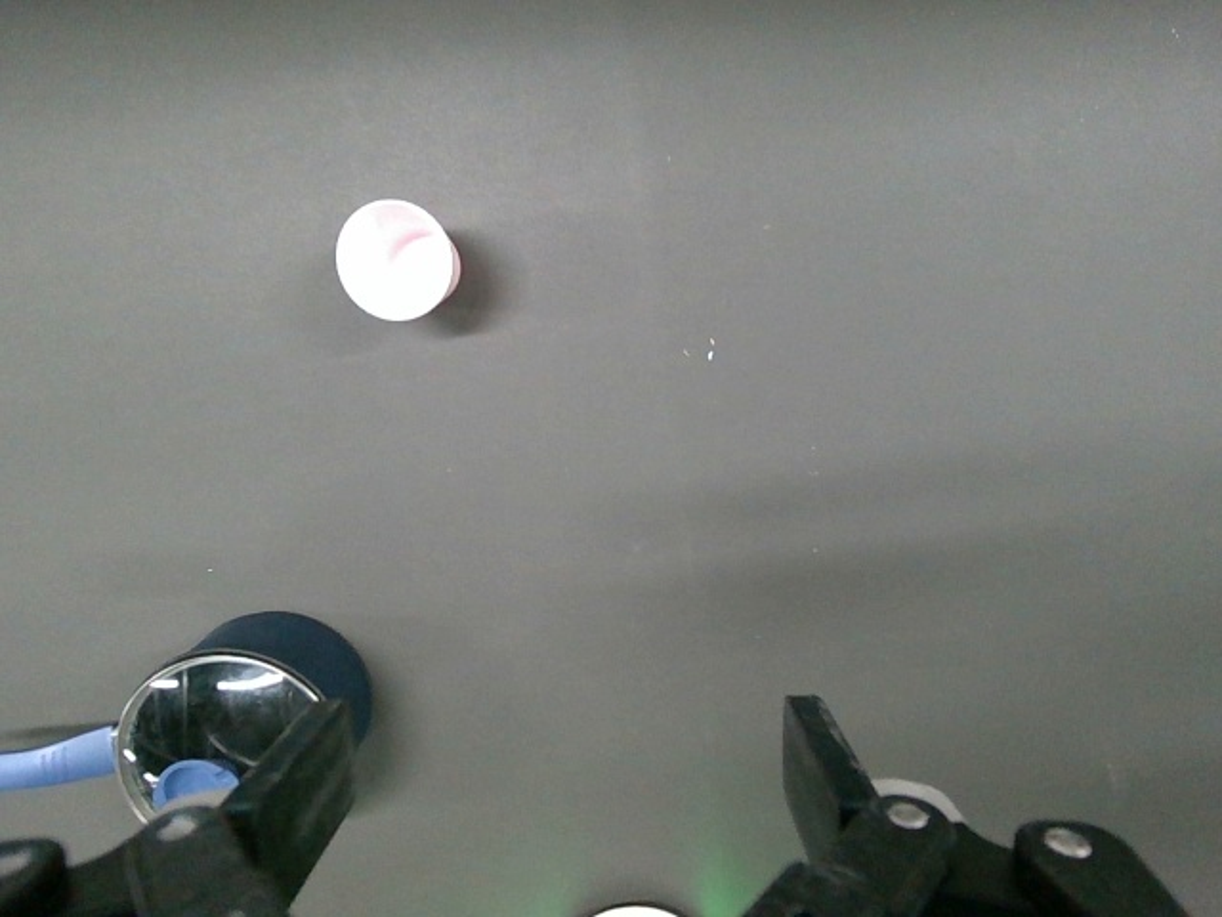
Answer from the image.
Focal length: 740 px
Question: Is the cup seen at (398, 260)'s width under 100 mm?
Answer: Yes

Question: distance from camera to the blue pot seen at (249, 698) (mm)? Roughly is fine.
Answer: Roughly 557 mm

